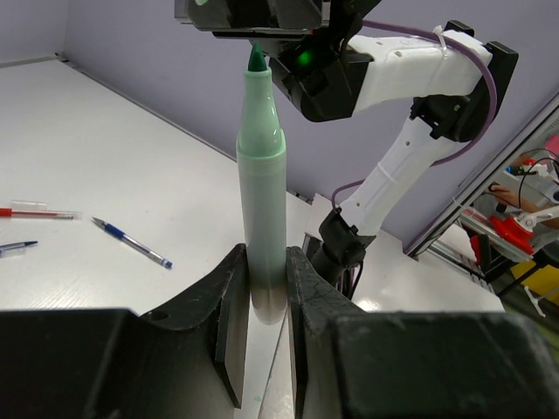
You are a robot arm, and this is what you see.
What depth does the camera see the point at [367, 277] at? Tell me briefly.
The camera depth at the point at [367, 277] is 0.740 m.
Looking at this photo, what's the depth of the point at [54, 233]? Use a full sentence.
In this image, the depth of the point at [54, 233] is roughly 0.462 m.
Guess how far the point at [370, 226] is from the lens. Use a full sentence.
Along the camera's viewing axis, the point at [370, 226] is 0.553 m out.
Any idea how far the point at [512, 296] is from the point at [367, 277]? Use a full sentence.
In the real scene, the point at [512, 296] and the point at [367, 277] are separated by 3.173 m, point to point.
Depth ordering question: the point at [15, 226] in front of the point at [272, 235] relative to the camera?
no
distance camera the point at [282, 65]
Use a full sentence.
The distance from the camera to the point at [282, 65] is 0.286 m.
